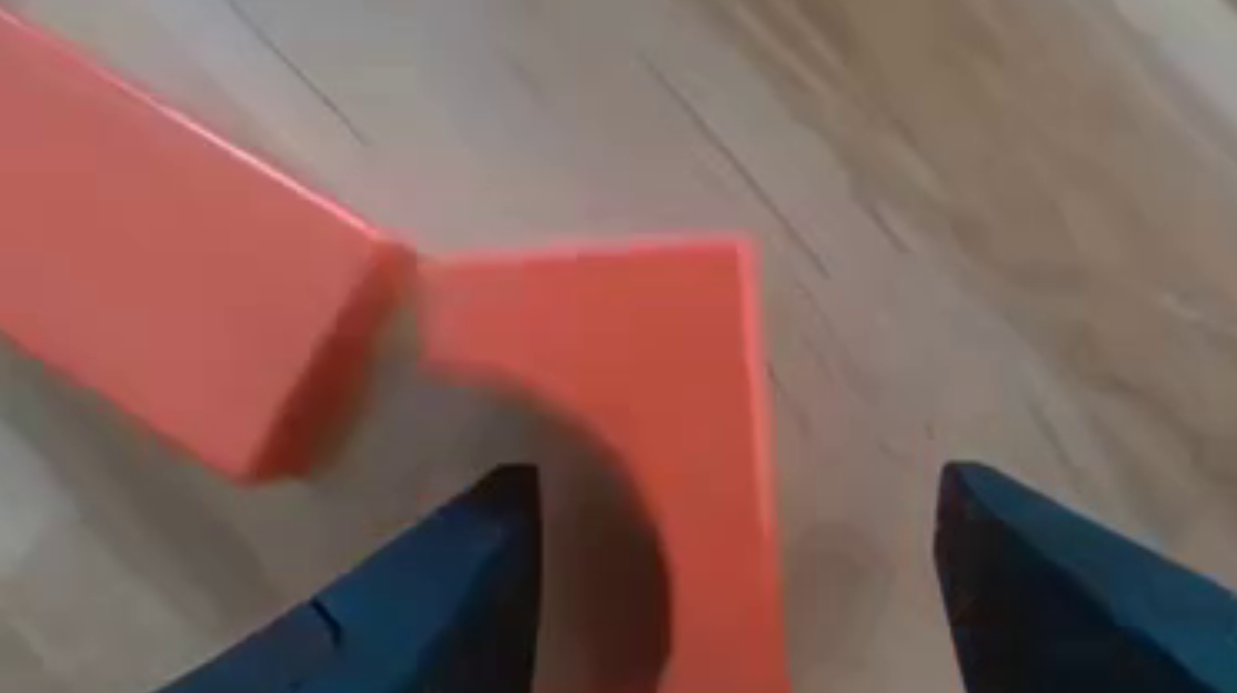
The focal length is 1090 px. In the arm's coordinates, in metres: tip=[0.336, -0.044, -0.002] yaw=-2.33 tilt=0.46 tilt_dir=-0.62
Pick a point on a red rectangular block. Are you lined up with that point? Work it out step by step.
Red rectangular block: pixel (65, 254)
Where the gripper would land: (755, 511)
Error right in the image ≈ -0.069 m
Error up in the image ≈ 0.026 m
Image right, in the arm's axes = (cos(yaw), sin(yaw)) = (cos(-2.33), sin(-2.33)) = (-0.688, -0.725)
Image up, in the arm's axes = (-sin(yaw), cos(yaw)) = (0.725, -0.688)
Move = error right × image right + error up × image up = -0.069 × (-0.688, -0.725) + 0.026 × (0.725, -0.688) = (0.066, 0.032) m
Target = tip + move = (0.336, -0.044) + (0.066, 0.032) = (0.402, -0.012) m
Length of the move = √(0.066² + 0.032²) = 0.073 m
Lined up (within 0.02 m)? 0.073 ≥ 0.02, so no
